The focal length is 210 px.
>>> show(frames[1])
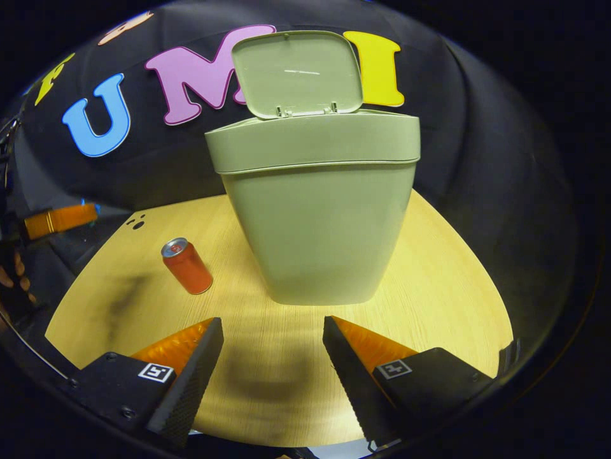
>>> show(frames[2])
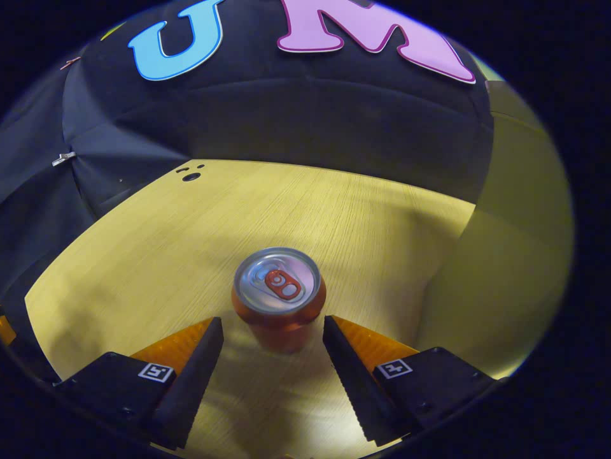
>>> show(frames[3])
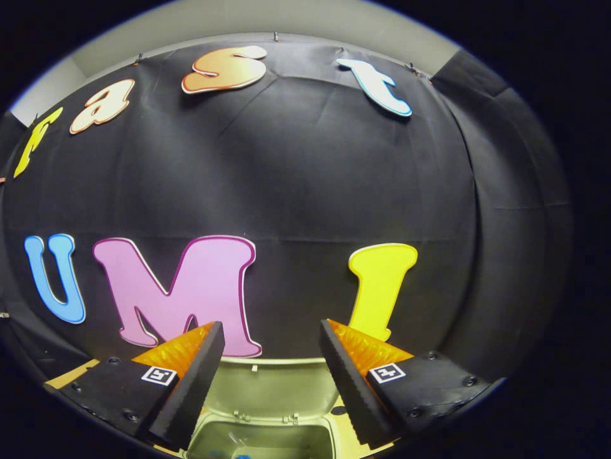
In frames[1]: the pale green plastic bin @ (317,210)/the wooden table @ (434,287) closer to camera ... the pale green plastic bin
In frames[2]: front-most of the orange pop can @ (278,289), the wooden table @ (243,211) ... the orange pop can
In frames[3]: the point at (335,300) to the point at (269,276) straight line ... 12.9 cm
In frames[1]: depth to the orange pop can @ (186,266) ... 27.8 cm
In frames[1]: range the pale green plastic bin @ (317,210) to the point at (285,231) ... 4.1 cm
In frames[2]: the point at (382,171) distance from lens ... 43.5 cm
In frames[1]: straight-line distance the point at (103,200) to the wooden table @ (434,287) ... 111.2 cm
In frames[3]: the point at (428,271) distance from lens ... 38.6 cm
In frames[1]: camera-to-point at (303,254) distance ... 21.2 cm
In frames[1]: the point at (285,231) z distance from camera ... 19.2 cm
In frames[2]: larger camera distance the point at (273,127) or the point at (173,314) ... the point at (273,127)
